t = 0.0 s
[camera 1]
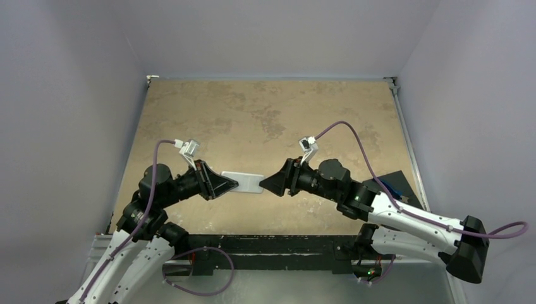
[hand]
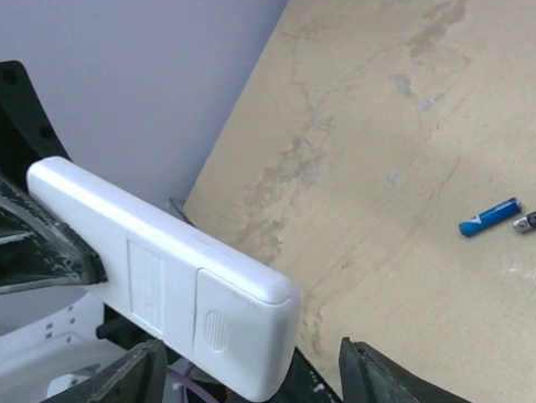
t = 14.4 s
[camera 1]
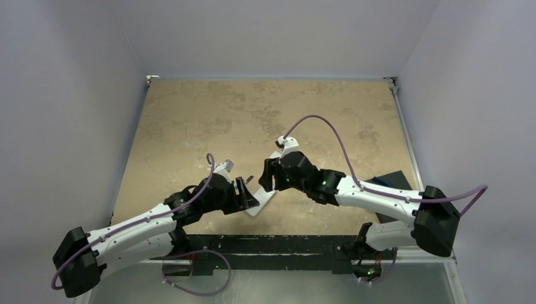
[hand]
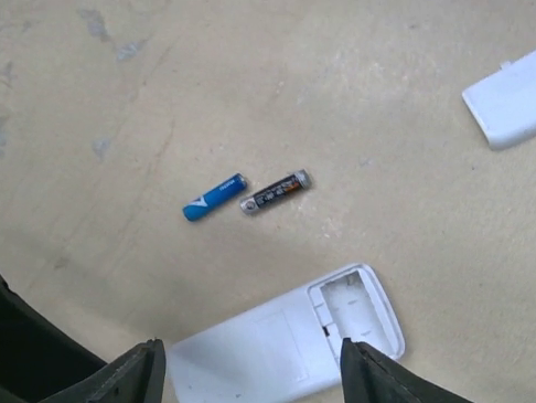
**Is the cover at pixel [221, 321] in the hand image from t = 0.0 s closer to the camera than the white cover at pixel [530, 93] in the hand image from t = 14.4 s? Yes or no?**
yes

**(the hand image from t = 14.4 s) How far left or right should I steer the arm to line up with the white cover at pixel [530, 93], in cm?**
right 13.1 centimetres

